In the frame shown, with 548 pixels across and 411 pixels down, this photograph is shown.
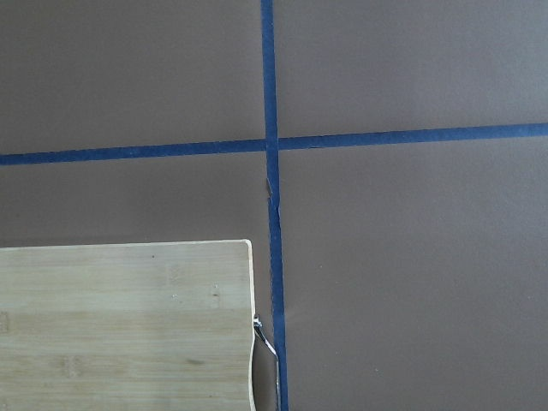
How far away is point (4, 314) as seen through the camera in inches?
13.45

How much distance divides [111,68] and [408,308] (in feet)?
1.08

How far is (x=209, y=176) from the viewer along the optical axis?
0.34 m

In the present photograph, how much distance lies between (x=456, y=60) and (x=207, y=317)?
0.29 meters

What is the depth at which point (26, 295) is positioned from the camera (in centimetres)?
34.0

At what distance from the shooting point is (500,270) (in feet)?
1.06

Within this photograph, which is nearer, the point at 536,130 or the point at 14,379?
the point at 536,130

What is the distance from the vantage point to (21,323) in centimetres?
34.0

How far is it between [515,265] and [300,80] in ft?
0.77

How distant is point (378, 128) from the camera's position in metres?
0.33

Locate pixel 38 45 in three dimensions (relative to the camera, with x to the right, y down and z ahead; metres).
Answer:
(-0.213, -0.142, 0.354)

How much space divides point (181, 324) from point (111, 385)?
0.08 m

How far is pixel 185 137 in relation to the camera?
1.126 feet

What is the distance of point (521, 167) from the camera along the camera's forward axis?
0.32m

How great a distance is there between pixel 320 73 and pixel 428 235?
0.534ft

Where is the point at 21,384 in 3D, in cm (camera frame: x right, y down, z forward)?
(-21.9, 15.7, 34.1)

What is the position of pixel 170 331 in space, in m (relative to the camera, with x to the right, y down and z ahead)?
(-0.087, 0.107, 0.331)

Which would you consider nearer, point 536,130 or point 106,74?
point 536,130

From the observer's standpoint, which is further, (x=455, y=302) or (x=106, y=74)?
(x=106, y=74)

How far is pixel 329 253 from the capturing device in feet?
1.10

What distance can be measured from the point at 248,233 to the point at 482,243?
0.634ft
